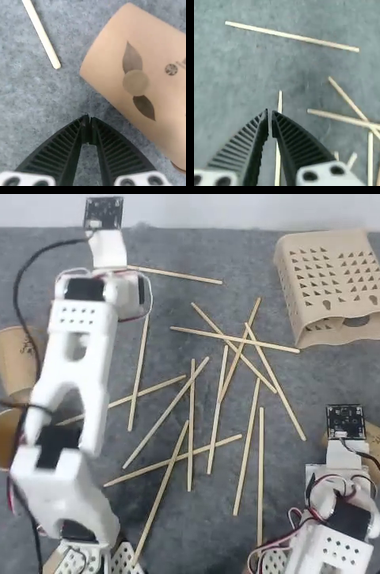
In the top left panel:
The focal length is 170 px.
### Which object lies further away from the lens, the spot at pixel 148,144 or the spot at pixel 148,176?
The spot at pixel 148,144

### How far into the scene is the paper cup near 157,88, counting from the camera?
About 8.2 centimetres

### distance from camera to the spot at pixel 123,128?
About 13.8 centimetres

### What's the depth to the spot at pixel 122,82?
About 8.8 centimetres

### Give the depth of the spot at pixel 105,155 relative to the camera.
About 8.9 centimetres

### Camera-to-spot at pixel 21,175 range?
About 7.2 centimetres

